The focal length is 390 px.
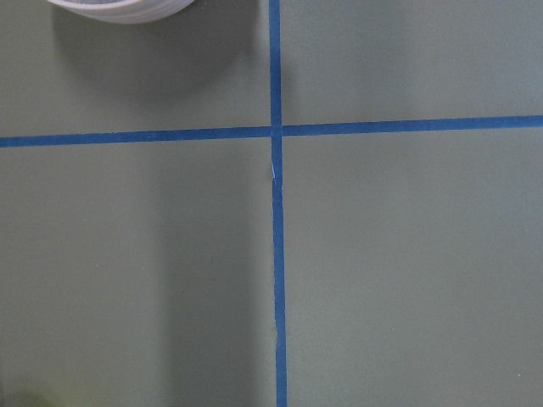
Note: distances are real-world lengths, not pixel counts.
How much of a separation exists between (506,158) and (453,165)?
0.153 feet

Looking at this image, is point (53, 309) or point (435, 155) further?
point (53, 309)

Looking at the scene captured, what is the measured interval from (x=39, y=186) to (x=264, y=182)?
22.3cm

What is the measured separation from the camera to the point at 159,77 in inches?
14.76

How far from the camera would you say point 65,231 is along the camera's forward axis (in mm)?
385

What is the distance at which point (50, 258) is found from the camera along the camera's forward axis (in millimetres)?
387

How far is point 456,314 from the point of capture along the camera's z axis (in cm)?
35.5

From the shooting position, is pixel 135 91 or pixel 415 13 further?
pixel 135 91

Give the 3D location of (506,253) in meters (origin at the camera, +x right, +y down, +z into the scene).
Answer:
(0.210, 0.046, 0.351)

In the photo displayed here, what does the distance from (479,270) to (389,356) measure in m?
0.113

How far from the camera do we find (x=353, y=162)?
360mm

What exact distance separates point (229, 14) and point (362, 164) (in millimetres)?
188

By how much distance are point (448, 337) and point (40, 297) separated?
1.289 ft

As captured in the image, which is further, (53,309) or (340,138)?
(53,309)

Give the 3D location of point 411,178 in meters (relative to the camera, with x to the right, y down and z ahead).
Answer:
(0.126, -0.022, 0.356)

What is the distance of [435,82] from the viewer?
35.3 centimetres

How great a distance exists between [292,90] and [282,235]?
13.5cm

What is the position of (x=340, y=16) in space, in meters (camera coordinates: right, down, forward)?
(0.062, -0.170, 0.359)

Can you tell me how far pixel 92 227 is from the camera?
0.383 metres

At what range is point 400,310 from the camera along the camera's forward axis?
35.9 centimetres

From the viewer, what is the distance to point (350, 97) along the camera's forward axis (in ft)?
1.180
